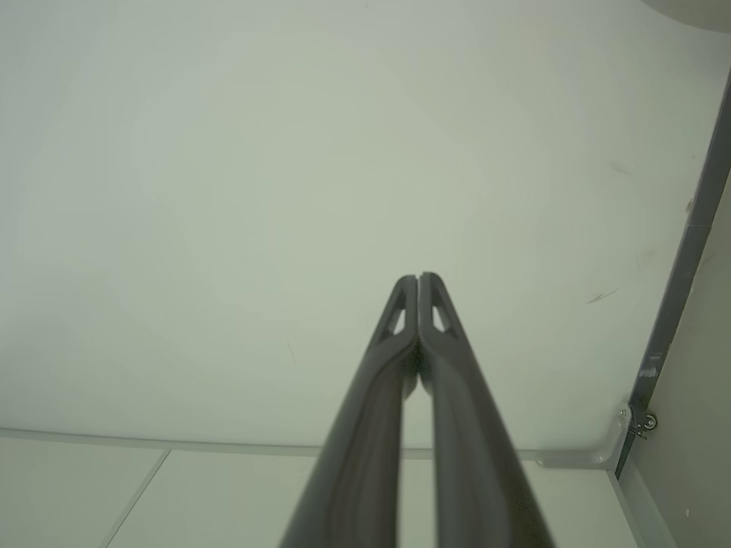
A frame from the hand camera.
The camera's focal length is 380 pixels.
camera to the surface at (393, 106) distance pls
25.5 in.
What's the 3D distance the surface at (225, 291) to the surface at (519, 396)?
27.7 in.
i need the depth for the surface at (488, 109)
24.9 in.
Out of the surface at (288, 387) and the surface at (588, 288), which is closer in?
The surface at (588, 288).
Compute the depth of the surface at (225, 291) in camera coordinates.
32.5 in.
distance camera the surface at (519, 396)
33.6 in.
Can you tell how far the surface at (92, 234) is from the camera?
31.5 in.
